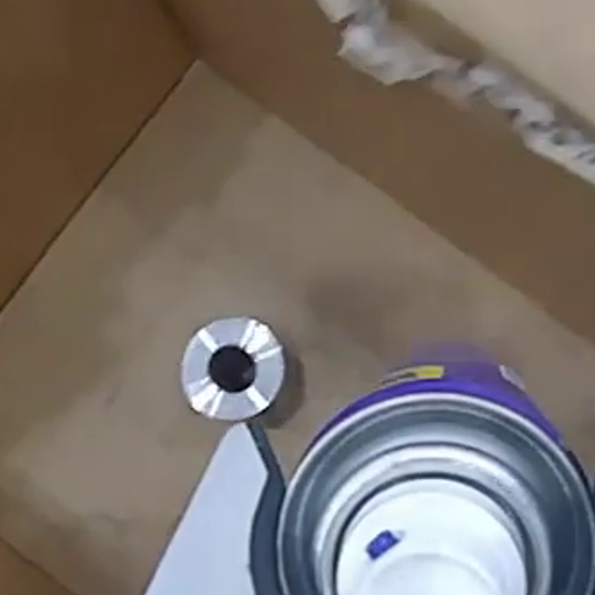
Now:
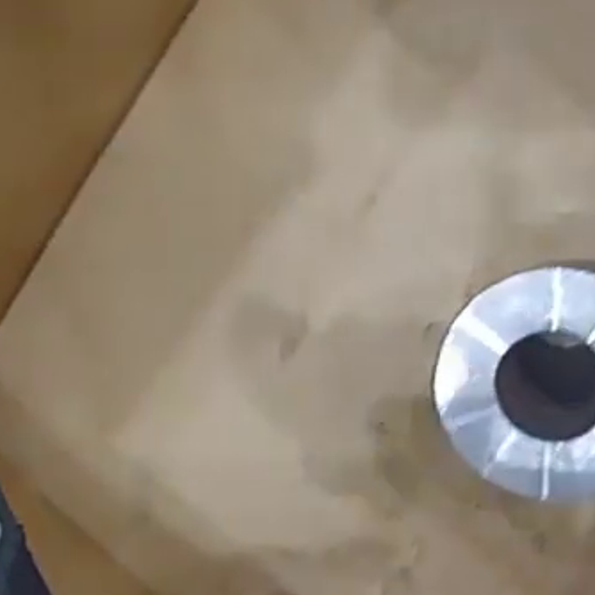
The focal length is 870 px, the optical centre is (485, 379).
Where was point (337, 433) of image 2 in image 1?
[135, 443]
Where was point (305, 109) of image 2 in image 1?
[120, 279]
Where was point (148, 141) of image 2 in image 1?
[34, 298]
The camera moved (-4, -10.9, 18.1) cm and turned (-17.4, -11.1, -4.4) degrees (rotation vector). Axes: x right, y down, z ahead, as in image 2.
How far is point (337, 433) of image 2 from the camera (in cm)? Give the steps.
Match in image 1: (135, 443)
Lens distortion: small
Without the rotation = (135, 443) rotated by (17.4, 11.1, 4.4) degrees = (319, 158)
Parallax in y = 158 - 433 = -275 px
Pixels from centre = 158 - 379 = -221 px
Depth = (focal length · move down - pixels from centre · move ahead) / parallax = (870 · (-10.9) - (-221) · 18.1) / (-275) = (-9483 - (-4000.1)) / (-275) = -5482.9 / (-275) = 19.9 cm
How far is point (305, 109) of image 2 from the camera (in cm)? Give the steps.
Match in image 1: (120, 279)
Lens distortion: small
Without the rotation = (120, 279) rotated by (17.4, 11.1, 4.4) degrees = (303, -16)
Parallax in y = -16 - 109 = -125 px
Pixels from centre = -16 - 379 = -395 px
Depth = (focal length · move down - pixels from centre · move ahead) / parallax = (870 · (-10.9) - (-395) · 18.1) / (-125) = (-9483 - (-7149.5)) / (-125) = -2333.5 / (-125) = 18.7 cm
